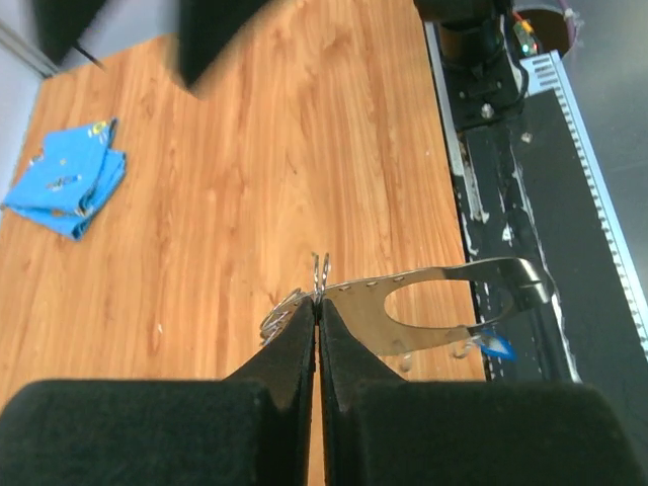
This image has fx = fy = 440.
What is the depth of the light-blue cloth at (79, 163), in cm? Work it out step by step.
Actual span ≈ 18.9 cm
Opposite edges: (40, 223), (108, 121)
Span in the image = sqrt((108 - 40)^2 + (223 - 121)^2) = 123 px
Distance = focal length * actual span / span in the image = 440 * 18.9 / 123 = 67.6 cm
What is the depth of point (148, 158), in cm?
64.0
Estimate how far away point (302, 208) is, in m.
0.509
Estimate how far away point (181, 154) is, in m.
0.617
